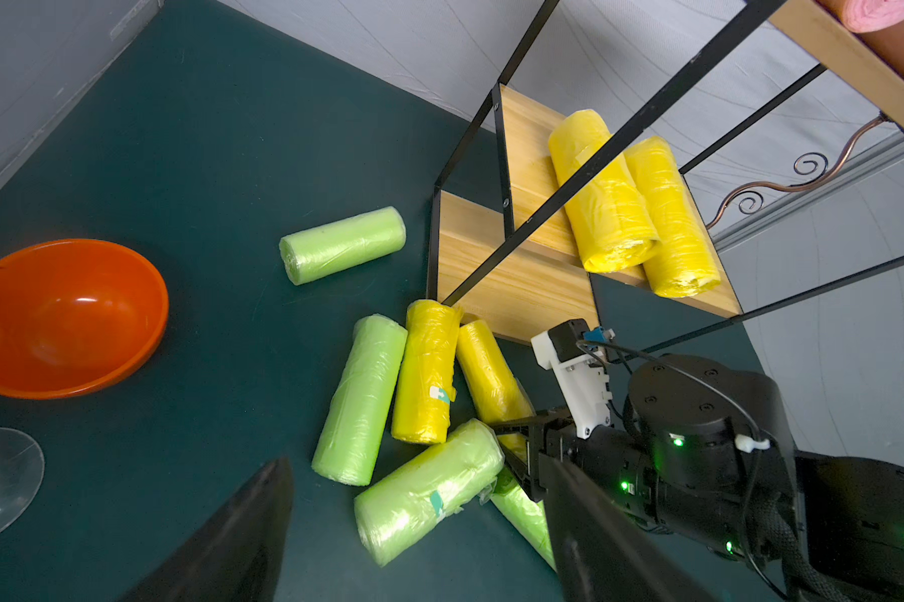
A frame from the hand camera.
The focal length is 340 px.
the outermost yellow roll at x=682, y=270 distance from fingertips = 27.7 centimetres
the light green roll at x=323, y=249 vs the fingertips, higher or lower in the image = higher
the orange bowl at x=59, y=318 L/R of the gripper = left
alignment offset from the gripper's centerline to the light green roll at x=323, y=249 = left 10.1 centimetres / down 3.3 centimetres
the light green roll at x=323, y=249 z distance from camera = 35.0 centimetres
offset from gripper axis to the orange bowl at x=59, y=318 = left 27.6 centimetres / down 4.6 centimetres
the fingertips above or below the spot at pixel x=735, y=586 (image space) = above
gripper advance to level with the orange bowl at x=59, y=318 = 15.9 centimetres
